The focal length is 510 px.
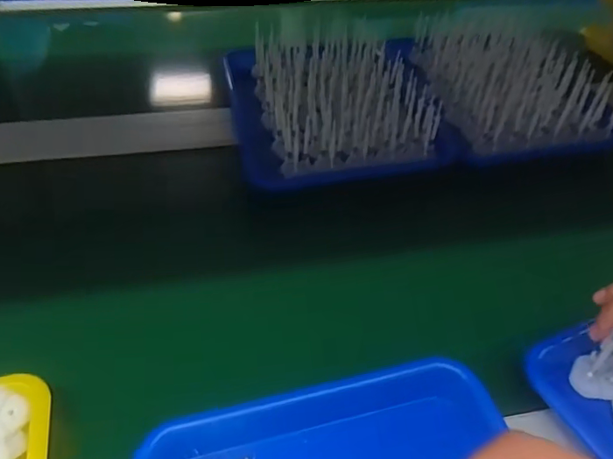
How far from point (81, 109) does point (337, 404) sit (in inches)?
41.16

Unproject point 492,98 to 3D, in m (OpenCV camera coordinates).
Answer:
(0.233, -0.164, 0.639)

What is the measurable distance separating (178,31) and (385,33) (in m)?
0.49

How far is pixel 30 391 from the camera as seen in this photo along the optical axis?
36.0 cm

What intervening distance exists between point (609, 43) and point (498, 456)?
826 millimetres

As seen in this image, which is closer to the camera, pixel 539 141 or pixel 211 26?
pixel 539 141

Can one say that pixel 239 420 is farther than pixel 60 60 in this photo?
No

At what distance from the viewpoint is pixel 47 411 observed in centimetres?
35.4

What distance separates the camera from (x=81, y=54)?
3.634ft

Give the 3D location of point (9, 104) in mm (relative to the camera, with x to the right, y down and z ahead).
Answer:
(-627, -263, 1074)

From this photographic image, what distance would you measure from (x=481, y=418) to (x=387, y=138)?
33.5cm

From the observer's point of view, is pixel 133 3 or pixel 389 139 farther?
pixel 133 3

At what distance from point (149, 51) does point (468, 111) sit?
2.753 feet

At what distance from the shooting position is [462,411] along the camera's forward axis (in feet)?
1.21

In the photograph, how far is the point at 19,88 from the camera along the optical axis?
106.8cm

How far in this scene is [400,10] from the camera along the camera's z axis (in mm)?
1198

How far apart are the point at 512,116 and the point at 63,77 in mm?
948

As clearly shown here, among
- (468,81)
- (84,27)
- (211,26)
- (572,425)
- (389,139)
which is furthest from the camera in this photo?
(211,26)

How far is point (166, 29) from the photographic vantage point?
1.16m

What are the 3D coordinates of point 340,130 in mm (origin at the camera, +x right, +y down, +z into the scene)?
(39, -116, 595)

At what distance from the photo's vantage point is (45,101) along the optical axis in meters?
1.12

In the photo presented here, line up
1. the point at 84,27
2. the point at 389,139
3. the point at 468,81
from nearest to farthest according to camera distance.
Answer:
the point at 389,139 < the point at 468,81 < the point at 84,27

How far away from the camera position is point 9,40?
3.269 feet
